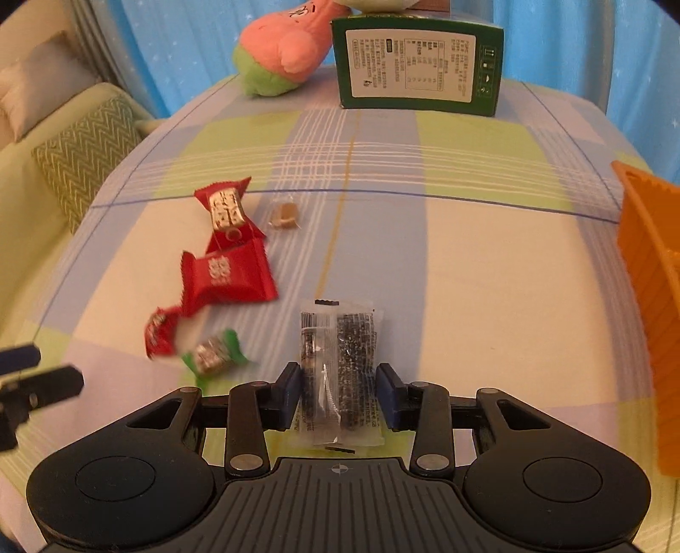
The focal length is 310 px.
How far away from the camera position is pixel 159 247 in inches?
10.27

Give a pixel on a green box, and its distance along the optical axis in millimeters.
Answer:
(419, 66), 298 millimeters

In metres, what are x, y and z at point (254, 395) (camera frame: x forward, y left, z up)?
(0.089, 0.025, -0.030)

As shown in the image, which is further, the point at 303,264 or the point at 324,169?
the point at 324,169

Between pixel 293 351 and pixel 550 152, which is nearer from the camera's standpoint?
pixel 293 351

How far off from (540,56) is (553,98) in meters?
0.191

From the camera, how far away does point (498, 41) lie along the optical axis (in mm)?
245

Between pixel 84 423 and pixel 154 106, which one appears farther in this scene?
pixel 154 106

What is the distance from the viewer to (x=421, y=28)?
258 millimetres

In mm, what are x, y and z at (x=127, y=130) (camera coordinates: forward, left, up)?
(852, 763, 591)

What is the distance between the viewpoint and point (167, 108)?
3.326 feet

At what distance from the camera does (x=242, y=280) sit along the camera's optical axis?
203mm

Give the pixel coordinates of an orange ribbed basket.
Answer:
(650, 272)

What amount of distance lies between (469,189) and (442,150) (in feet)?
0.218

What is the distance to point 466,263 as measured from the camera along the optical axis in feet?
0.702

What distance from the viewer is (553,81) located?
1.503 feet

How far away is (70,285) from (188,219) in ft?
0.530

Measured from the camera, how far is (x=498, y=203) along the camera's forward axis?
9.60 inches

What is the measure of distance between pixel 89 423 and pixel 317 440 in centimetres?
18.8
